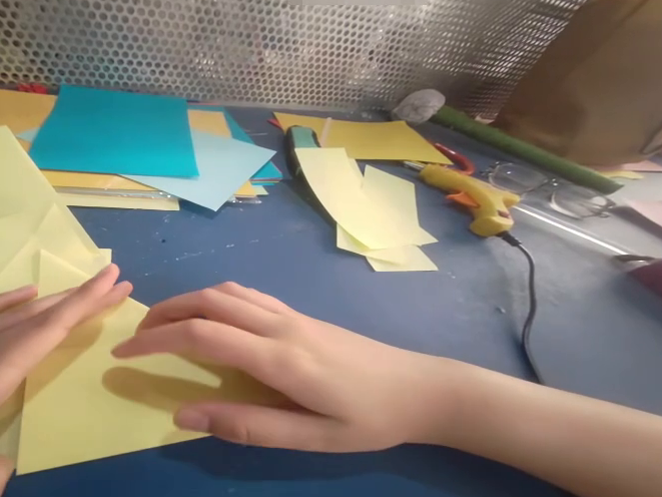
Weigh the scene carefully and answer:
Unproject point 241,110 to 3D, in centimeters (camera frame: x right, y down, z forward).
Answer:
(-11.7, -25.2, 43.4)

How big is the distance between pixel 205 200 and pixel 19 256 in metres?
0.147

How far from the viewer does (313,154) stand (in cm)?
33.2

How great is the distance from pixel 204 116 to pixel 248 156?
4.76 inches

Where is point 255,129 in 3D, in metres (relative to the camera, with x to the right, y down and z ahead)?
(-0.089, -0.195, 0.397)

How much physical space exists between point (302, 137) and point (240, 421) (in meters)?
0.375

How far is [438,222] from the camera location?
0.380 m

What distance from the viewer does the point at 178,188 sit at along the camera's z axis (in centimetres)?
24.5

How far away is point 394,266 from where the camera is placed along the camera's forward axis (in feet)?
0.956

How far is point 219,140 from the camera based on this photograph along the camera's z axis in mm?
330

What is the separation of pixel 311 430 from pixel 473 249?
11.21 inches

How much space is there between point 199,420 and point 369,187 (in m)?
0.328

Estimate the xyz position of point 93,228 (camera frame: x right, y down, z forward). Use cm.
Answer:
(-16.0, -2.1, 18.3)

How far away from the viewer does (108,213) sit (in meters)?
0.200

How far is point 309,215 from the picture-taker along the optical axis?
29.8cm

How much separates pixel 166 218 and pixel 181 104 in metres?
0.252

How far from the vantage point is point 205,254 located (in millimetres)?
212

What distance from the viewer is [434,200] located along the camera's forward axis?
1.362ft
